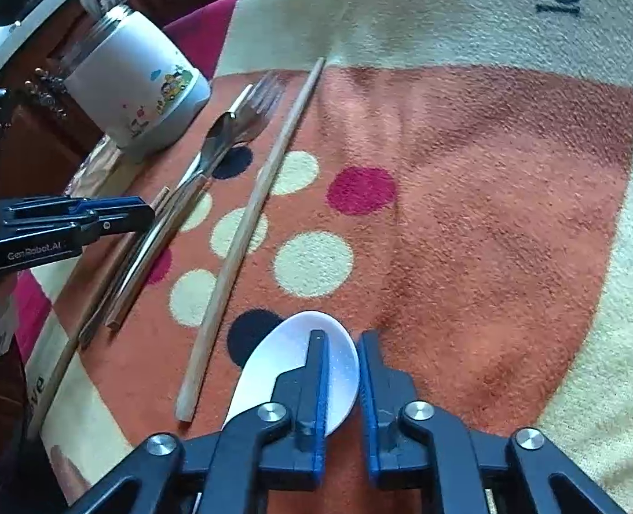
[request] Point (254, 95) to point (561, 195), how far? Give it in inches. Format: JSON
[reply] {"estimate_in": 8.5}
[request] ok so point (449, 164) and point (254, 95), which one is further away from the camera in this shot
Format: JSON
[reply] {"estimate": "point (254, 95)"}
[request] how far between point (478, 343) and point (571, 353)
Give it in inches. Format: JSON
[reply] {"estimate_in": 1.3}
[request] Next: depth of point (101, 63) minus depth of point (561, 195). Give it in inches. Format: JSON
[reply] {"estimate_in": 3.8}
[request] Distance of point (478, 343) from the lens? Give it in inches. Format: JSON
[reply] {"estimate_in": 4.3}
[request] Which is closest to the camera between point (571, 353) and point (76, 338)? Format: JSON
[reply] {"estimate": "point (571, 353)"}
